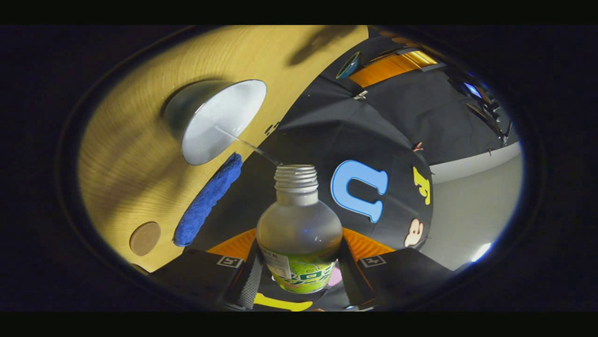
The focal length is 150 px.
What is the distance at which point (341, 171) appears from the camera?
0.611 meters

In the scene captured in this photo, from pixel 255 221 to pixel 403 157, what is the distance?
2.368 ft

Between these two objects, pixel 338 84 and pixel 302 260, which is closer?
pixel 302 260

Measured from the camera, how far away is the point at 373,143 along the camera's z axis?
1.911 feet

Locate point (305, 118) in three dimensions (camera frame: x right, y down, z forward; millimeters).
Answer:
(20, -274, 613)

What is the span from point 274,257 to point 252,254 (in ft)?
0.052

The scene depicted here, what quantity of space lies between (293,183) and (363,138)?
591 millimetres

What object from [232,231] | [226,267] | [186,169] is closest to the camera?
[226,267]

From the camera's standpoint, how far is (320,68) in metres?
0.336

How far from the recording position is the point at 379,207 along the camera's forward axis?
1.978ft

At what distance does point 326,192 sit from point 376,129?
0.394m

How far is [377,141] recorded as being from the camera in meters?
0.578

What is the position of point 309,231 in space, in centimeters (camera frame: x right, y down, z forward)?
(0.6, 4.3, 8.8)

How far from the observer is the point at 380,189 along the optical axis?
0.605 metres

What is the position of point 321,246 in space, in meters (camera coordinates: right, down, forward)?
(0.014, 0.056, 0.087)

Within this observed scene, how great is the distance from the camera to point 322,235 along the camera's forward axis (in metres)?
0.089

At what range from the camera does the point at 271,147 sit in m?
0.647

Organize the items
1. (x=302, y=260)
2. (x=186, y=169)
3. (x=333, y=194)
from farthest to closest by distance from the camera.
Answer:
1. (x=333, y=194)
2. (x=186, y=169)
3. (x=302, y=260)

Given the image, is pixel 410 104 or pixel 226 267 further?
pixel 410 104

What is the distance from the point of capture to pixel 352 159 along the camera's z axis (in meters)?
0.607

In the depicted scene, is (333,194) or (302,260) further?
(333,194)

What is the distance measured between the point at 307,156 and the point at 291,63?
0.474 m

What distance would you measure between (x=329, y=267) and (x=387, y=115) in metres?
0.711
